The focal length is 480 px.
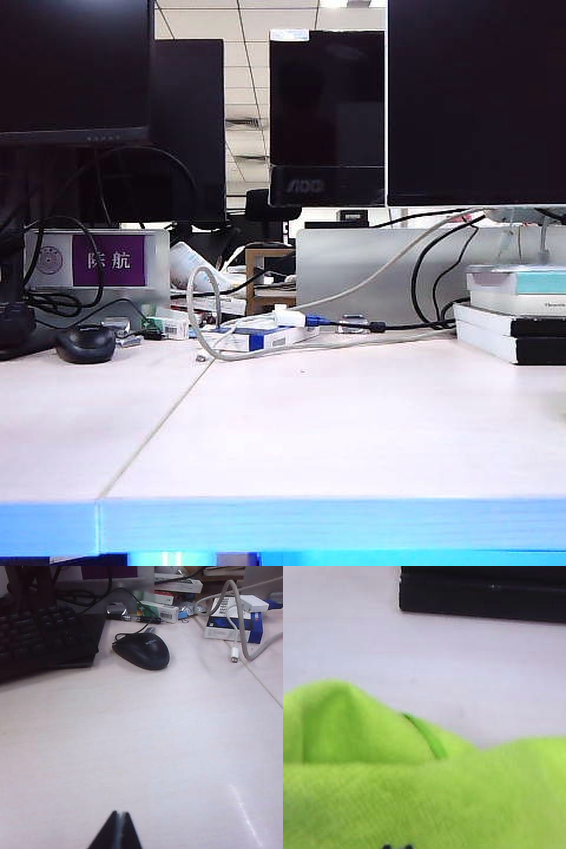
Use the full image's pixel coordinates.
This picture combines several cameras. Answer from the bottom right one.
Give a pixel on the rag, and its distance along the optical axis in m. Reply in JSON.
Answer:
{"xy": [383, 814], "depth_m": 0.152}

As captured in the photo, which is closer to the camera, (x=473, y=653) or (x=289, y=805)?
(x=289, y=805)

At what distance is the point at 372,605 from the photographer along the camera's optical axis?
37.9cm

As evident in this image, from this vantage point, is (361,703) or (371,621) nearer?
(361,703)

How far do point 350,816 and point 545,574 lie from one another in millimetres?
267

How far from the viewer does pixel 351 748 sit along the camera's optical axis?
0.711 feet

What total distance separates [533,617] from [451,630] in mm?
67

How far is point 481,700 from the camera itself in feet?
0.976

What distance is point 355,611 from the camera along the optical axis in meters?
0.370

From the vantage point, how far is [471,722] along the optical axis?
28.3 centimetres

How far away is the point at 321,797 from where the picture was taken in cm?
14.7

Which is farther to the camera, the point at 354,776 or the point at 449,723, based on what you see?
the point at 449,723

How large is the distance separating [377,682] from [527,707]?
3.80 inches

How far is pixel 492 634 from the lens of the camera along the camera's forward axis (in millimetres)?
351

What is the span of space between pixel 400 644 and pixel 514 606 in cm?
9.4

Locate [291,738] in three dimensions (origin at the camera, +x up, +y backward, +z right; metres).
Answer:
(-0.011, -0.177, -0.049)

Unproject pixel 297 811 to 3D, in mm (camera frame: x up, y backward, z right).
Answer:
(-31, -147, -38)

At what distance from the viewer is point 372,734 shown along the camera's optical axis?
219 mm
